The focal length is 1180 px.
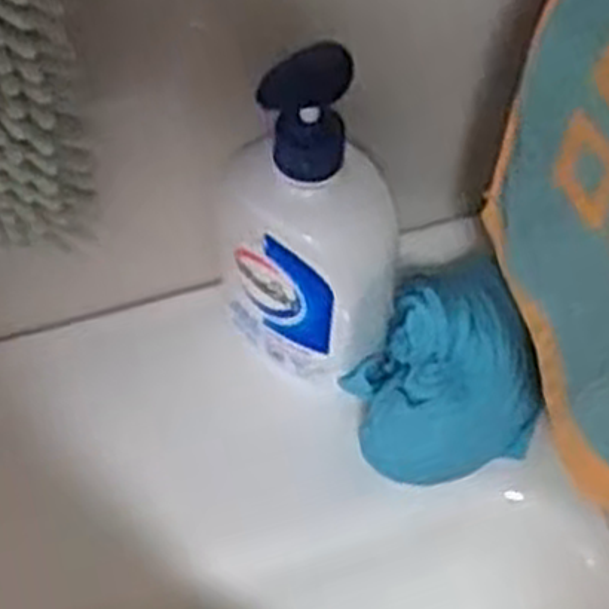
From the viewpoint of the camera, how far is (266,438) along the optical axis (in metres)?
0.65

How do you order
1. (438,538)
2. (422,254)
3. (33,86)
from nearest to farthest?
(33,86) < (438,538) < (422,254)

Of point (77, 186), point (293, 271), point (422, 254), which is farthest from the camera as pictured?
point (422, 254)

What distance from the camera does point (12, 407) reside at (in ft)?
2.07

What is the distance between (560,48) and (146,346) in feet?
0.98

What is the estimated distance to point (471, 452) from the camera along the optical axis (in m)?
0.58

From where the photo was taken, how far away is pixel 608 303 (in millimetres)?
433

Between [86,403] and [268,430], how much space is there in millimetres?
99

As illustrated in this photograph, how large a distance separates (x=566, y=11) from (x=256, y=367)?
0.29 meters

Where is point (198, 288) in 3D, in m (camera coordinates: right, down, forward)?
(-0.058, -0.008, 0.649)

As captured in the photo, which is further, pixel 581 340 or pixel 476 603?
pixel 476 603

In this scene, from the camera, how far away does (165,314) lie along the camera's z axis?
0.65 metres

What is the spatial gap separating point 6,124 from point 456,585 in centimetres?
32.5

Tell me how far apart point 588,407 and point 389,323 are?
0.486ft

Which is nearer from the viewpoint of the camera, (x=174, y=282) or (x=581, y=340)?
(x=581, y=340)

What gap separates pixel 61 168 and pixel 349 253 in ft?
0.46

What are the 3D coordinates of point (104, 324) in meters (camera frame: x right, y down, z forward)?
(-0.108, 0.011, 0.641)

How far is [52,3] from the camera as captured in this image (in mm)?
423

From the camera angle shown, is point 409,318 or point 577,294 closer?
point 577,294

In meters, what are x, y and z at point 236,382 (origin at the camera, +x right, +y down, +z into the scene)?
(-0.037, 0.043, 0.650)

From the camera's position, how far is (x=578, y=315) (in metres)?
0.45

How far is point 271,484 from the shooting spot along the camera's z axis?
0.64m

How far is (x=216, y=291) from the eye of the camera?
2.139 feet
